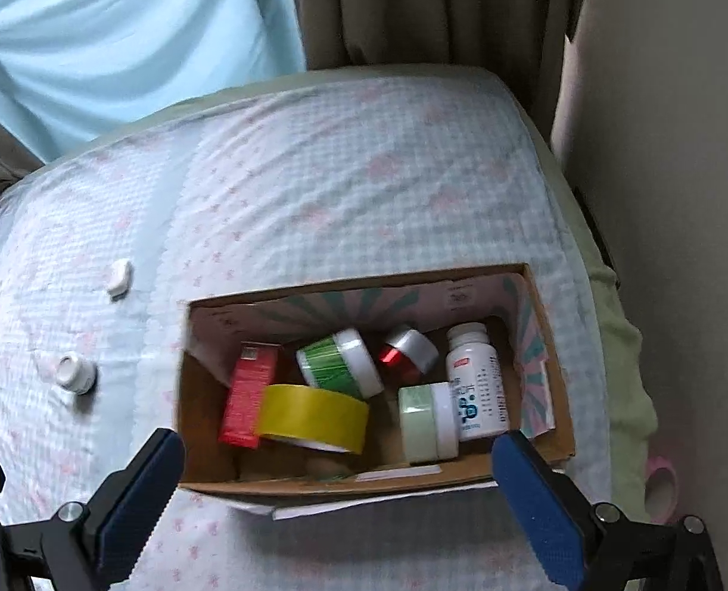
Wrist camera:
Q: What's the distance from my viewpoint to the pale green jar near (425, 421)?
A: 28.1 centimetres
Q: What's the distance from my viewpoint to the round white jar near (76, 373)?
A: 34.4 centimetres
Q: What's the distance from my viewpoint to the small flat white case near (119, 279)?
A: 43.1 centimetres
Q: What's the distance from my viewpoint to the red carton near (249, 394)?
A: 31.6 centimetres
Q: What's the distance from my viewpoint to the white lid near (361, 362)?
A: 30.3 centimetres
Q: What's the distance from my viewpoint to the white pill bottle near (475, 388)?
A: 29.2 centimetres
